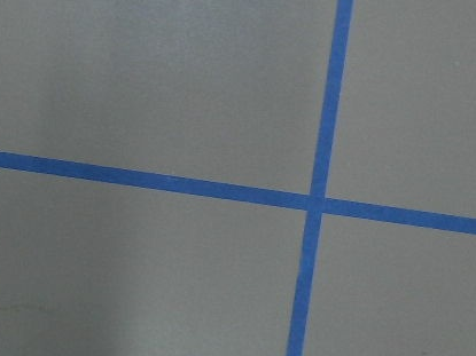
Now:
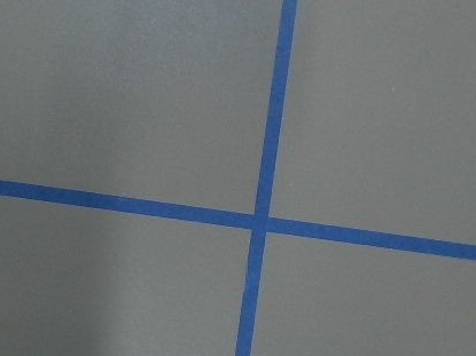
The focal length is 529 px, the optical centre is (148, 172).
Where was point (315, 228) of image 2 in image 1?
[374, 210]
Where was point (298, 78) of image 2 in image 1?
[358, 52]
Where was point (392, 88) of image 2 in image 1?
[458, 63]
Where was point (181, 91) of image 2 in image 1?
[234, 64]
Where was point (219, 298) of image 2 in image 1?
[272, 282]
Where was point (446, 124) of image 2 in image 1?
out of view
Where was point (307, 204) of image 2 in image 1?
[366, 184]
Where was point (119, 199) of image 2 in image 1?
[168, 177]
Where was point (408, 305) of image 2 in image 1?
[472, 292]
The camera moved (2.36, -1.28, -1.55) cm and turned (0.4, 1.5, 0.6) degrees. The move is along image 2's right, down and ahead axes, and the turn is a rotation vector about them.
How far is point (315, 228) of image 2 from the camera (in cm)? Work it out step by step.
Same point in image 1: (374, 210)
Lens distortion: small
Without the rotation = (374, 210) rotated by (-0.4, -1.5, -0.6) degrees = (358, 211)
Parallax in x = 358 - 315 = 43 px
Pixels from centre = 358 - 148 = 210 px
Depth = (focal length × move right - pixels from centre × move ahead) / parallax = (529 × 2.36 - 210 × (-1.55)) / 43 = (1248.44 - (-325.5)) / 43 = 1573.94 / 43 = 36.6 cm
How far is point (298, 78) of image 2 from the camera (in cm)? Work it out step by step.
Same point in image 1: (358, 52)
Lens distortion: small
Without the rotation = (358, 52) rotated by (-0.4, -1.5, -0.6) degrees = (341, 55)
Parallax in x = 341 - 298 = 43 px
Pixels from centre = 341 - 148 = 193 px
Depth = (focal length × move right - pixels from centre × move ahead) / parallax = (529 × 2.36 - 193 × (-1.55)) / 43 = (1248.44 - (-299.15)) / 43 = 1547.59 / 43 = 36.0 cm
